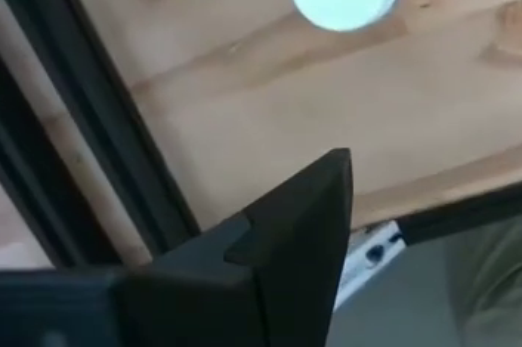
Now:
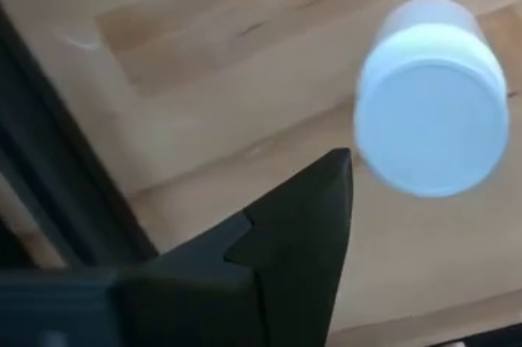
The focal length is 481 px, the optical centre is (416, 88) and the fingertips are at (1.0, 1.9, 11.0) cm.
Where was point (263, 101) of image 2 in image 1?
[240, 7]
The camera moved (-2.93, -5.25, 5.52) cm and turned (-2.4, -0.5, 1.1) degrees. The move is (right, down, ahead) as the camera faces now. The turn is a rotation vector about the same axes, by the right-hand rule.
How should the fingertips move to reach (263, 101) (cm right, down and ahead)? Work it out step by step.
Same point in image 1: (240, 7)
Lens distortion: small
Without the rotation = (240, 7) rotated by (2.4, 0.5, -1.1) degrees = (242, -10)
Disparity in y = -10 - 101 = -111 px
Pixels from centre = -10 - 88 = -98 px
Depth = (focal length * move down - pixels from centre * move ahead) / disparity = (481 * (-5.25) - (-98) * 5.52) / (-111) = (-2525.25 - (-540.96)) / (-111) = -1984.29 / (-111) = 17.9 cm
Right of the camera = (x - centre x) * depth / focal length = (263 - 416) * 17.9 / 481 = -5.7 cm
Down from the camera = (y - centre y) * depth / focal length = (101 - 88) * 17.9 / 481 = 0.5 cm
From the fingertips = (right, down, depth) - fingertips = (-5.7, 0.5, 17.9) - (1.0, 1.9, 11.0) = (-6.7, -1.4, 6.9) cm
Would the fingertips close on that exact spot? no
